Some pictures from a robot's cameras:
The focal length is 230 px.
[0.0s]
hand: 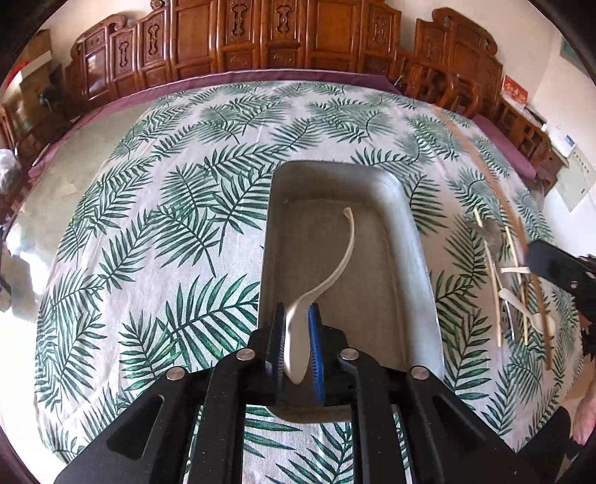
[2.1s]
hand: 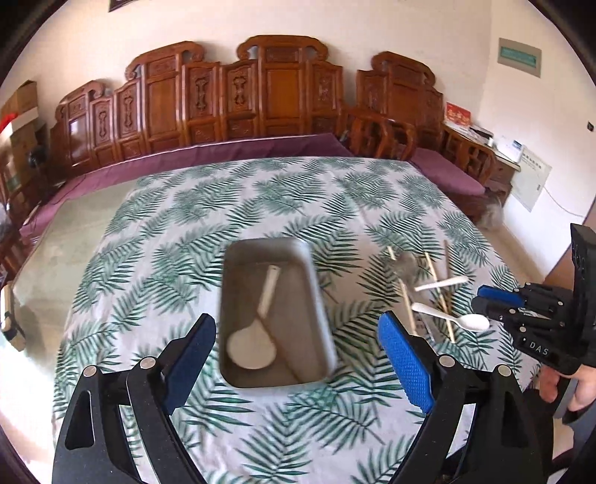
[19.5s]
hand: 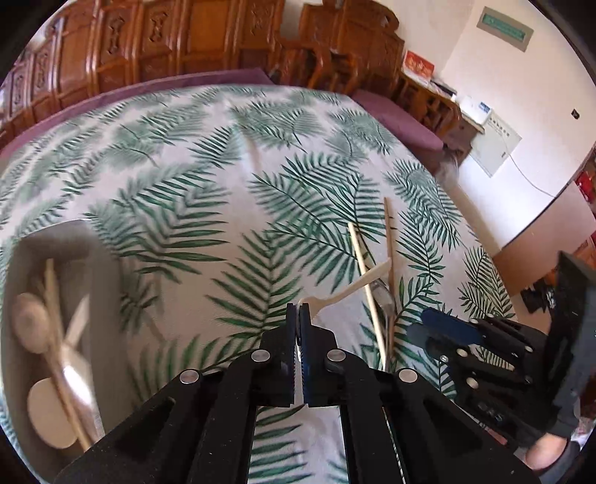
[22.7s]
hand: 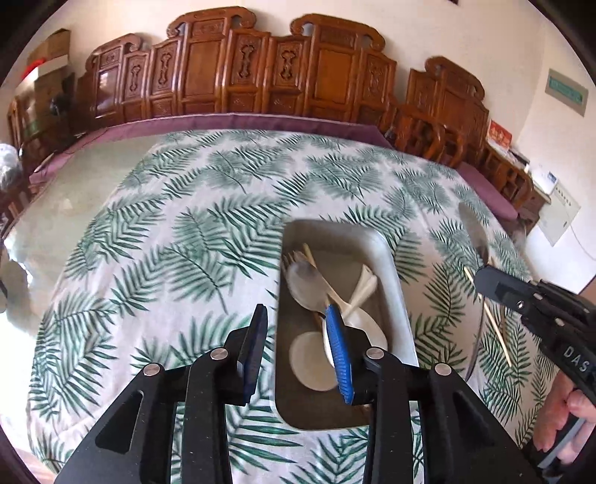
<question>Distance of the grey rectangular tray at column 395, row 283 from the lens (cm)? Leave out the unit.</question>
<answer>21.9</answer>
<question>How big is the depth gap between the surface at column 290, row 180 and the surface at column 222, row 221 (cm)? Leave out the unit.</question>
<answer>9.1</answer>
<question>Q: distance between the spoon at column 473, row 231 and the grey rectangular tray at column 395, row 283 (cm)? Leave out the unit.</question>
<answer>11.2</answer>
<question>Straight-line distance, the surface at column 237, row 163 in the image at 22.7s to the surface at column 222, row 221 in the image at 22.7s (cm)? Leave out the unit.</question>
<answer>17.9</answer>
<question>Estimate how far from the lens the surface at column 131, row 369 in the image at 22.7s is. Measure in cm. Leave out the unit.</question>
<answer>16.3</answer>
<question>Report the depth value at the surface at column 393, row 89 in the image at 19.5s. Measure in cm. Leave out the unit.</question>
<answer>109.0</answer>
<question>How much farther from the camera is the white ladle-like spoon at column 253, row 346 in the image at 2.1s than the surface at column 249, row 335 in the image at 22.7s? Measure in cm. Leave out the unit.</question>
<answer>15.3</answer>
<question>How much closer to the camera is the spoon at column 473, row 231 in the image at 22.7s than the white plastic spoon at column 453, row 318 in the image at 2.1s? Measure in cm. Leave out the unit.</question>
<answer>17.8</answer>
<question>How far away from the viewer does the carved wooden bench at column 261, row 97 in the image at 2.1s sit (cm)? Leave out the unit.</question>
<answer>105.0</answer>
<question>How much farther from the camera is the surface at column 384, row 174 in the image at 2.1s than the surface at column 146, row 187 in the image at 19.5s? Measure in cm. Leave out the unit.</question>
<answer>44.1</answer>
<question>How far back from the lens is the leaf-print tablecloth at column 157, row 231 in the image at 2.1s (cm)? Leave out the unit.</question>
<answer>41.6</answer>
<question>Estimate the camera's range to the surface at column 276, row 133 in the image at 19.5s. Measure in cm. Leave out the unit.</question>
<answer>32.3</answer>
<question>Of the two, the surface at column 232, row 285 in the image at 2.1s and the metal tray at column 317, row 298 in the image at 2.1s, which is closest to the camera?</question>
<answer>metal tray at column 317, row 298 in the image at 2.1s</answer>
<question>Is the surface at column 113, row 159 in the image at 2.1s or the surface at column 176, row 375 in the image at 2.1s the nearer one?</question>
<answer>surface at column 176, row 375 in the image at 2.1s</answer>
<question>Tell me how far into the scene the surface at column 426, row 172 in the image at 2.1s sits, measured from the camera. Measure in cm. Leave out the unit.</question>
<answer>91.6</answer>
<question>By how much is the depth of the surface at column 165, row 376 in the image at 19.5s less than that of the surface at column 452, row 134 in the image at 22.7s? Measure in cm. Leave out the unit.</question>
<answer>56.0</answer>
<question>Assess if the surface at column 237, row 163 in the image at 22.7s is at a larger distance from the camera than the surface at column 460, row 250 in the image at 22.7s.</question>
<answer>yep</answer>
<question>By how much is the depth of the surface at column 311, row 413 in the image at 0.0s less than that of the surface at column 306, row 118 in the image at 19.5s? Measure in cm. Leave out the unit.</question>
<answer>26.4</answer>
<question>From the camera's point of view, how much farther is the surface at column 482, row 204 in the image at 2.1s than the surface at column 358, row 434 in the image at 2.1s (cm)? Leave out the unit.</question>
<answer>82.2</answer>
